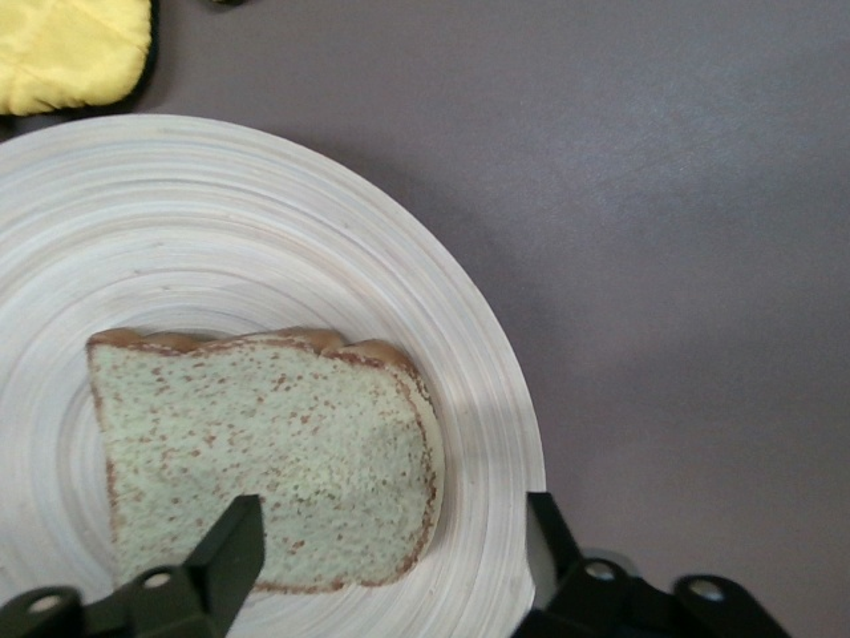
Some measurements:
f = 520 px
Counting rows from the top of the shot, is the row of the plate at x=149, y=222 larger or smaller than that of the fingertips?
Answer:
smaller
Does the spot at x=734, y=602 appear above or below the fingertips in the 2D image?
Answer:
below
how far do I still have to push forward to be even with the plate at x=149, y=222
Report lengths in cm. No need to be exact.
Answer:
about 5 cm
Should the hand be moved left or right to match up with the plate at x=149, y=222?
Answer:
left
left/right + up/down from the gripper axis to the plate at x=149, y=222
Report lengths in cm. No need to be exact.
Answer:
10 cm to the left, then 9 cm up
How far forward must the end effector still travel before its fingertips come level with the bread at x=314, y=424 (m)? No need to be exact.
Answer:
about 0.04 m
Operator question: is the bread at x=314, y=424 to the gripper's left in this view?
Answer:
yes
